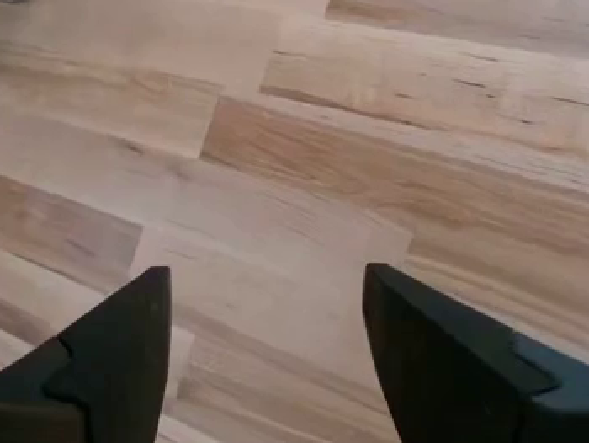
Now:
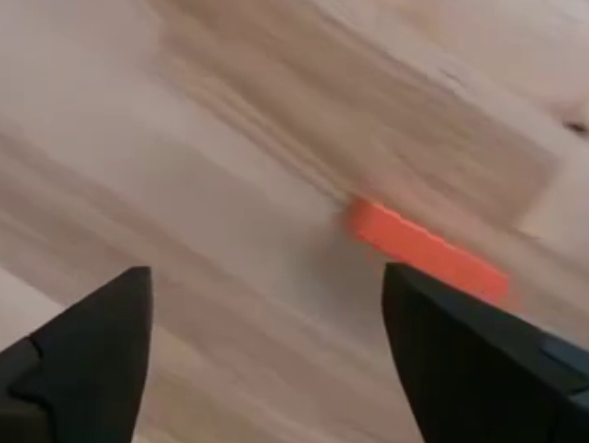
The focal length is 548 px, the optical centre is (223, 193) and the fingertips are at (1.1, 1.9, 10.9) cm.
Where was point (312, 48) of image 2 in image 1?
[554, 219]
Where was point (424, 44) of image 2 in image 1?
out of view
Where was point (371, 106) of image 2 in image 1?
out of view
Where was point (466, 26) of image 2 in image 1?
out of view
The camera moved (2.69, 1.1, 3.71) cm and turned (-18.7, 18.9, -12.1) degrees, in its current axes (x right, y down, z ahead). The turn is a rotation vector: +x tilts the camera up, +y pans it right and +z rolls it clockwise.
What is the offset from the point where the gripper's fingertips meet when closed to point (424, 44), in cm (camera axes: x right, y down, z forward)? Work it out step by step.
Match in image 1: out of view, so can't triangulate
Depth by eye ≈ 22.6 cm
Right of the camera = (x − centre x) × depth / focal length = (424 − 223) × 22.6 / 548 = 8.3 cm
Down from the camera = (y − centre y) × depth / focal length = (44 − 193) × 22.6 / 548 = -6.1 cm
From the fingertips = (right, down, depth) − fingertips = (8.3, -6.1, 22.6) − (1.1, 1.9, 10.9) = (7.2, -8.0, 11.7) cm
Between the fingers? no
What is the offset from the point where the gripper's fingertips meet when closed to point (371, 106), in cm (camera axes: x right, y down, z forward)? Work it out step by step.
Match in image 1: out of view, so can't triangulate
Depth by eye ≈ 22.8 cm
Right of the camera = (x − centre x) × depth / focal length = (371 − 223) × 22.8 / 548 = 6.2 cm
Down from the camera = (y − centre y) × depth / focal length = (106 − 193) × 22.8 / 548 = -3.6 cm
From the fingertips = (right, down, depth) − fingertips = (6.2, -3.6, 22.8) − (1.1, 1.9, 10.9) = (5.1, -5.5, 11.9) cm
Between the fingers? no
